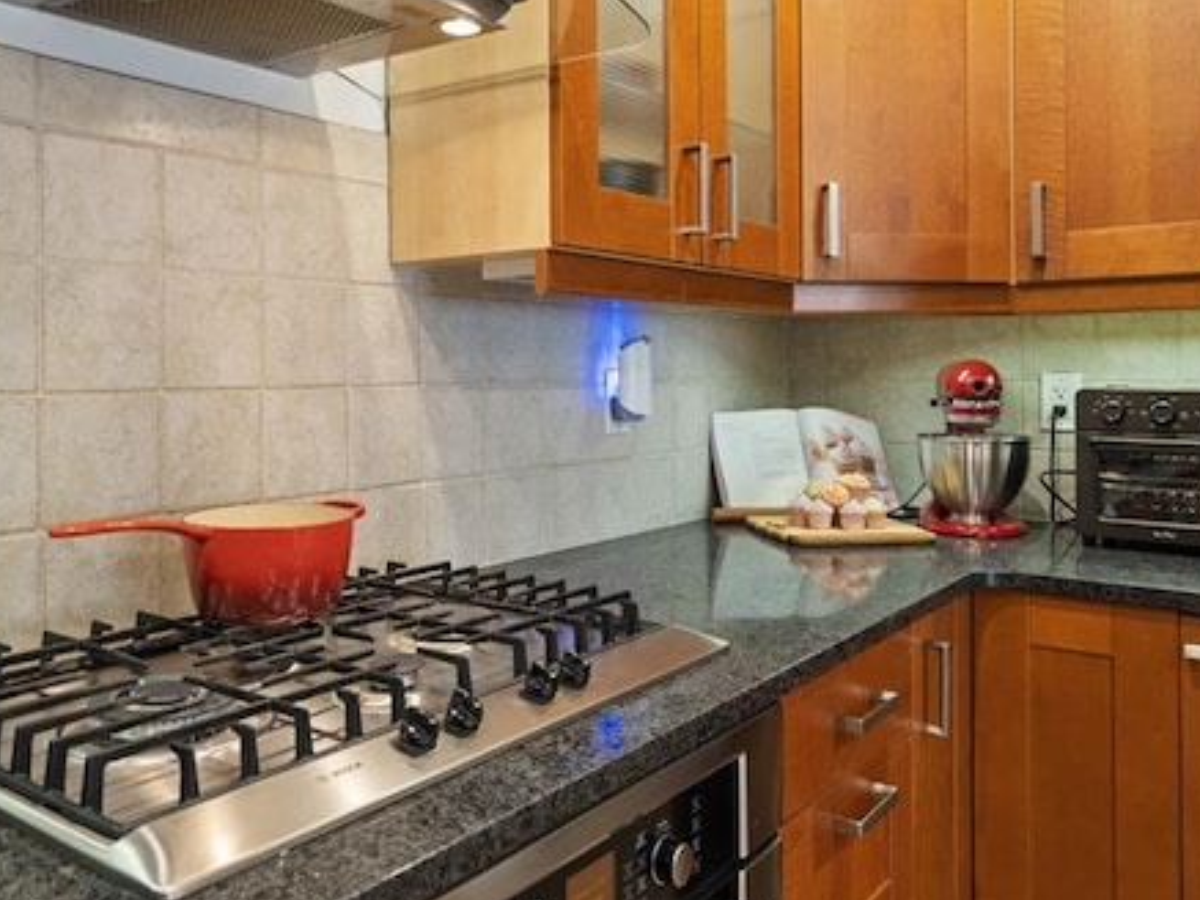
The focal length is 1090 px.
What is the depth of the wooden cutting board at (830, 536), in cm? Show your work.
Edges: (752, 530), (936, 536)
Physical size ≈ 33.8 cm
Size in the image = √((936 − 752)² + (536 − 530)²) = 184 px
Distance = focal length × physical size / size in the image = 1090 × 33.8 / 184 = 200.2 cm
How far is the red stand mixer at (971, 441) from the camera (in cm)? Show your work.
Edges: (973, 358), (973, 538)
Physical size ≈ 35.4 cm
Size in the image = 538 − 358 = 180 px
Distance = focal length × physical size / size in the image = 1090 × 35.4 / 180 = 214.4 cm
